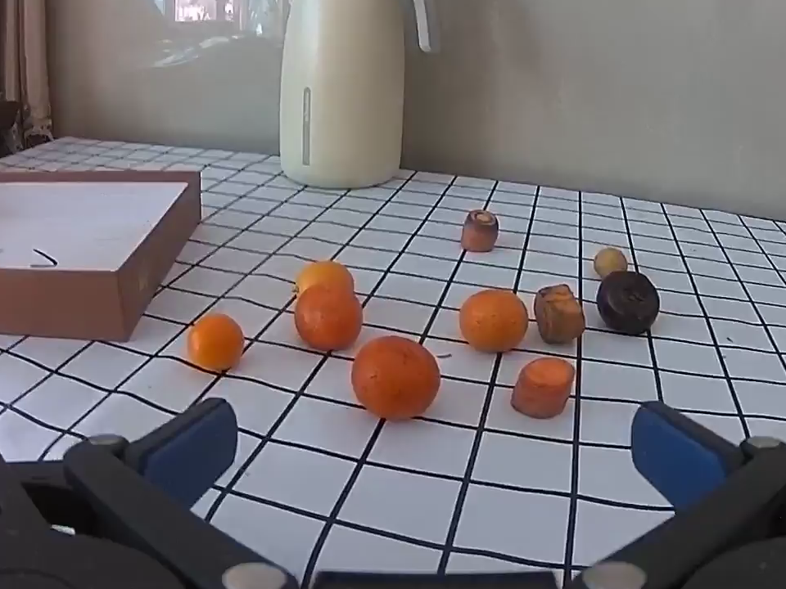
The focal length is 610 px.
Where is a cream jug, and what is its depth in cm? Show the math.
Pixel: (341, 91)
Opposite edges: (283, 47), (405, 62)
Apparent size = sqrt((405 - 283)^2 + (62 - 47)^2) = 123 px
Real size: about 12.7 cm
Depth = focal length * real size / apparent size = 610 * 12.7 / 123 = 63.0 cm
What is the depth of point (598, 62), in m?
0.65
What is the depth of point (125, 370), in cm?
30.5
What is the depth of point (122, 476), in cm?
7.4
